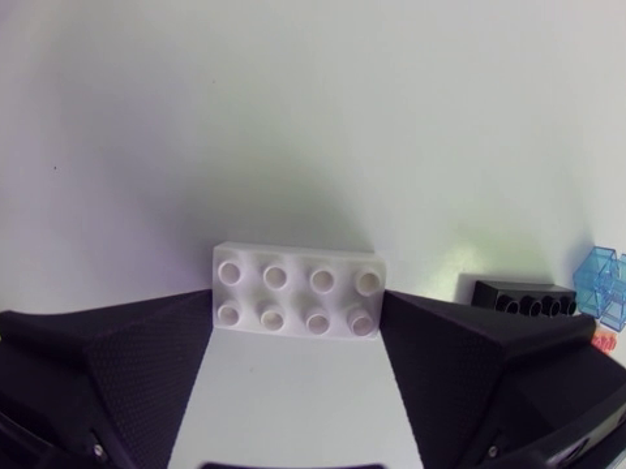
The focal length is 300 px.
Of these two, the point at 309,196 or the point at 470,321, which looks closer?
the point at 470,321

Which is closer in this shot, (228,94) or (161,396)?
(161,396)

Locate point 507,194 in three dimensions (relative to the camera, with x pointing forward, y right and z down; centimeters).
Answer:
(12.1, 9.5, -1.8)

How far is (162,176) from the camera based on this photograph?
11.8 centimetres

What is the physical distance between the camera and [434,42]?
0.374ft

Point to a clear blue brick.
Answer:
[612, 280]

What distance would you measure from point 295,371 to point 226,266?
6.0 cm

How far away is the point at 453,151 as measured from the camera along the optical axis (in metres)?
0.119

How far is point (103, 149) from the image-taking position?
0.116 meters

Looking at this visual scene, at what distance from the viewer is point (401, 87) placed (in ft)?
0.381

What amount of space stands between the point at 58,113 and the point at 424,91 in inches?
7.76

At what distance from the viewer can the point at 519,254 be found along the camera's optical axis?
4.89 inches

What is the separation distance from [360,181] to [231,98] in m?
0.066

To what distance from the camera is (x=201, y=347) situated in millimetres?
99

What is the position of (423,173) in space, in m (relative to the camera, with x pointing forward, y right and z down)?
(0.120, 0.048, -0.026)

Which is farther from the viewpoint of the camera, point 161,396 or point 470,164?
point 470,164

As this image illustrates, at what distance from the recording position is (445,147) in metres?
0.119

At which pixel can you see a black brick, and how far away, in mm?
[524, 300], 107 mm

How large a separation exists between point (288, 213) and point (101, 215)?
0.307 ft

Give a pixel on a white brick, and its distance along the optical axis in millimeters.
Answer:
(300, 292), 107 millimeters
